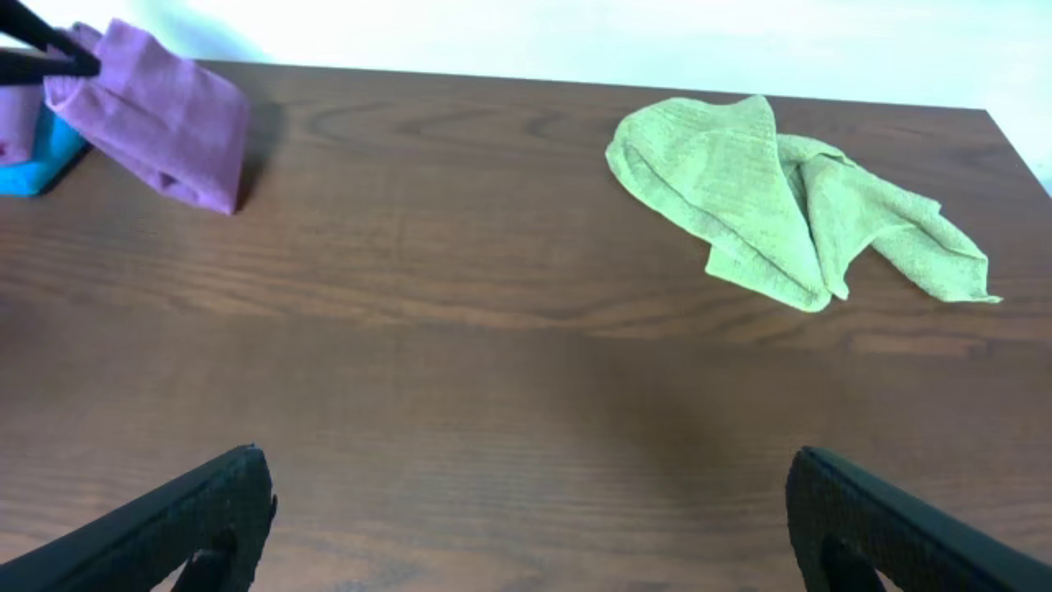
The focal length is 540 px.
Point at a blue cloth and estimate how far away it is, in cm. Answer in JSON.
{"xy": [27, 178], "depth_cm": 48.8}
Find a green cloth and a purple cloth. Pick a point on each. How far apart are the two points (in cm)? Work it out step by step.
Green cloth: pixel (761, 189), depth ≈ 46.8 cm
Purple cloth: pixel (158, 112), depth ≈ 41.9 cm
Gap across the image ≈ 50.3 cm
Depth gap = 46.8 − 41.9 = 4.9 cm
Total distance = √(gap across the image² + depth gap²) = √(50.3² + 4.9²) = 50.5 cm
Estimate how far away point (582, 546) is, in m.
0.35
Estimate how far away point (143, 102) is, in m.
0.41
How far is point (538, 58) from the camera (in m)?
0.64
